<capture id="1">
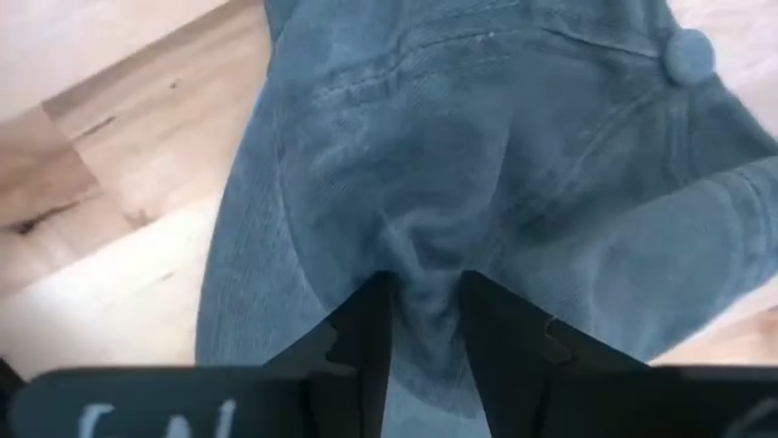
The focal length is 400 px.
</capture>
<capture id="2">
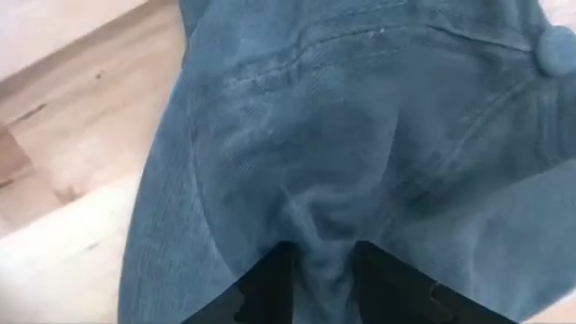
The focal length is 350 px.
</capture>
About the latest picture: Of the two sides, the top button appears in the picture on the right.
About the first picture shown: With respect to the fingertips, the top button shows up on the right side of the frame.
